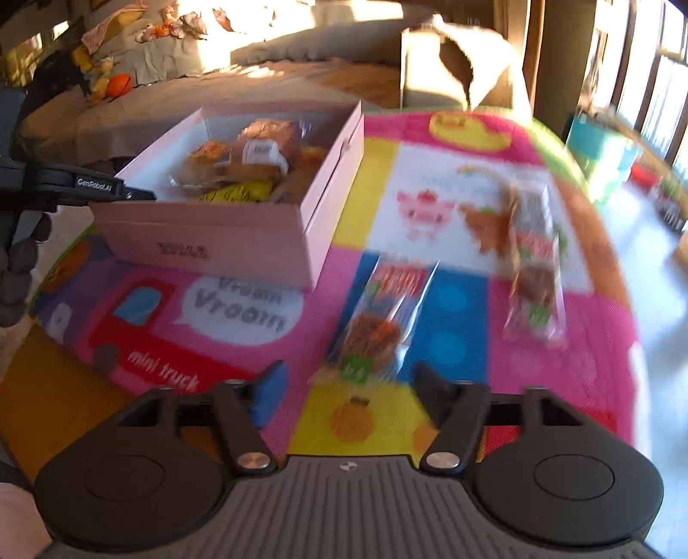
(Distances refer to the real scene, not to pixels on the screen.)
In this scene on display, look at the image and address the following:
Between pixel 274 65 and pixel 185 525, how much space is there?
1361 mm

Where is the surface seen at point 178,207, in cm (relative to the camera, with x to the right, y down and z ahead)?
(-10.9, -5.4, 17.9)

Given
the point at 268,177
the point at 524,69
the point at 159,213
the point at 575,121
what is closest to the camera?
the point at 159,213

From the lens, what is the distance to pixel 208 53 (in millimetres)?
1124

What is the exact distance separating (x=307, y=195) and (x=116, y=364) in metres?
0.170

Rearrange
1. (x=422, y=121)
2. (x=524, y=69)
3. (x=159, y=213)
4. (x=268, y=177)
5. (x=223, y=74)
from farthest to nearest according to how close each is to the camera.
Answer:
1. (x=223, y=74)
2. (x=524, y=69)
3. (x=422, y=121)
4. (x=268, y=177)
5. (x=159, y=213)

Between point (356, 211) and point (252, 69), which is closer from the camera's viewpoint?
point (356, 211)

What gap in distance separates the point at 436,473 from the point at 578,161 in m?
1.400

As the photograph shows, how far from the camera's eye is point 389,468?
5.5 centimetres

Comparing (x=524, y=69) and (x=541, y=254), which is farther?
(x=524, y=69)

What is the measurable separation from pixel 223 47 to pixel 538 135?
1.426m

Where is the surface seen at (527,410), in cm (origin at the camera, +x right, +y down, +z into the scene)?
(4.7, 3.1, 7.1)

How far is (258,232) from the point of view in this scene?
0.182 metres

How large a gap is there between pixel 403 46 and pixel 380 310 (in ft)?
2.062

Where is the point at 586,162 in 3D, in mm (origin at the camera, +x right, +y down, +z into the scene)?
(934, -509, 934)

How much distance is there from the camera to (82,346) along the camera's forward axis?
7.02 inches

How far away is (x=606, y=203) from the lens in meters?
1.014

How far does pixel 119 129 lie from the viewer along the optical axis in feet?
2.832

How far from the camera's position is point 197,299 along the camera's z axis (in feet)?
0.693

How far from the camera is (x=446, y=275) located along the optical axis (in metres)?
0.225

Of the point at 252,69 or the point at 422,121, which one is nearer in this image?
the point at 422,121

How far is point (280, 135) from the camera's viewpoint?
10.02 inches

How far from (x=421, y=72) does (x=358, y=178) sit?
1.511ft
